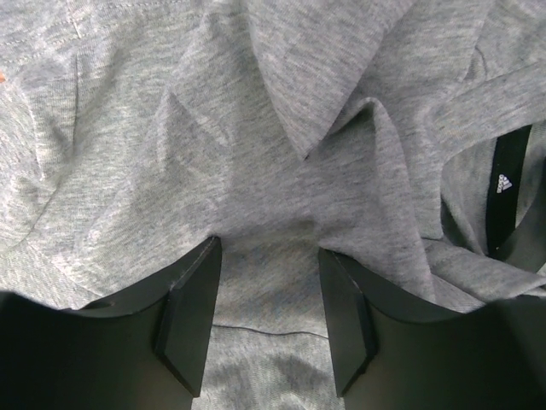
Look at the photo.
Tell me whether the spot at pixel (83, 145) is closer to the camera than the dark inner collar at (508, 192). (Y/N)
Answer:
N
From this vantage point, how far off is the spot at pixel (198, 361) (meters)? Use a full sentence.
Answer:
From the viewpoint of this photo, the spot at pixel (198, 361) is 0.108m away.
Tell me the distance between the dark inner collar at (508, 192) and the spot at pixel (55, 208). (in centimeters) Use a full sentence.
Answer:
The straight-line distance between the dark inner collar at (508, 192) and the spot at pixel (55, 208) is 20.3cm.
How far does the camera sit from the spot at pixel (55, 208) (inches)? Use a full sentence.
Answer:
From where the picture was taken, the spot at pixel (55, 208) is about 6.5in away.
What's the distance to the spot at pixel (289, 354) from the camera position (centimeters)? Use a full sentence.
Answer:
Looking through the camera, the spot at pixel (289, 354) is about 15.4cm away.
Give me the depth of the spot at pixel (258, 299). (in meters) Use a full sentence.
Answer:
The depth of the spot at pixel (258, 299) is 0.150m.
